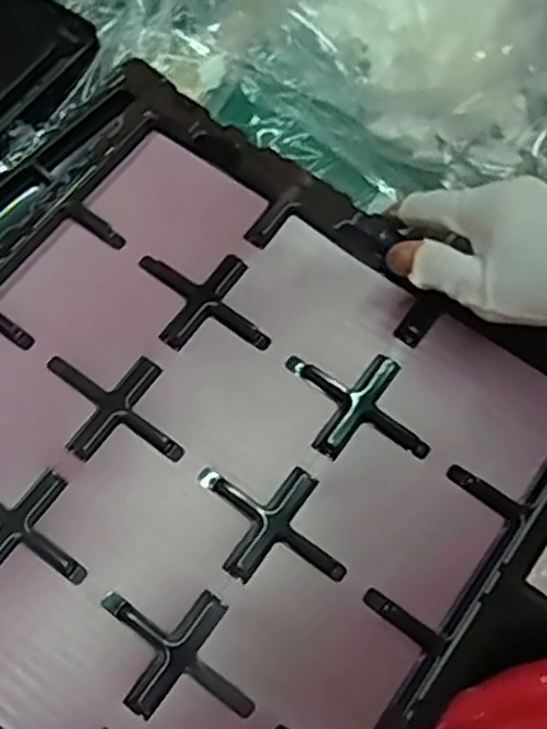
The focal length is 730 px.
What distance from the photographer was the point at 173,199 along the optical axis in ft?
1.466

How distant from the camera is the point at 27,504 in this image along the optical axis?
0.358m

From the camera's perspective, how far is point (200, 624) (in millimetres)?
352

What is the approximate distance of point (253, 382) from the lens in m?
0.410

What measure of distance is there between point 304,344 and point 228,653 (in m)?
0.173

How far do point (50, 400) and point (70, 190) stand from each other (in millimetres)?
129

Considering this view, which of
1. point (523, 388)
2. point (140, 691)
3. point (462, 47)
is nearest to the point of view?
point (140, 691)

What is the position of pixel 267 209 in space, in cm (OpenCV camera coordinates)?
(-0.6, -9.1, 45.0)

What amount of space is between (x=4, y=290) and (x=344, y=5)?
0.313m

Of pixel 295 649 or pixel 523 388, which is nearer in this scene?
pixel 295 649

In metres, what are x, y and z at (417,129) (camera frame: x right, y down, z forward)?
(0.089, -0.148, 0.499)

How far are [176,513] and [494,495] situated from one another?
0.168 metres

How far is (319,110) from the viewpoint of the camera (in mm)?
536

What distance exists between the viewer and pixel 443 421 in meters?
0.413

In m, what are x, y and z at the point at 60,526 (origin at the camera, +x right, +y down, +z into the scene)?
(-0.110, 0.084, 0.358)

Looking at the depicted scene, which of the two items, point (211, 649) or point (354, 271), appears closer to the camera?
point (211, 649)

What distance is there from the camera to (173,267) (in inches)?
16.68

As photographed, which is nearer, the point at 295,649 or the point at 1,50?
the point at 295,649

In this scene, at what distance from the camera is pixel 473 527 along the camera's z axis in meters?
0.390

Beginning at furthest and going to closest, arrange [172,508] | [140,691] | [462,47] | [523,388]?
1. [462,47]
2. [523,388]
3. [172,508]
4. [140,691]

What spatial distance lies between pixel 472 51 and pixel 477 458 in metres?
0.273

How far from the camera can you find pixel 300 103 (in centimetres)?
53.8

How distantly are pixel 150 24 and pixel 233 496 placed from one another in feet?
1.194
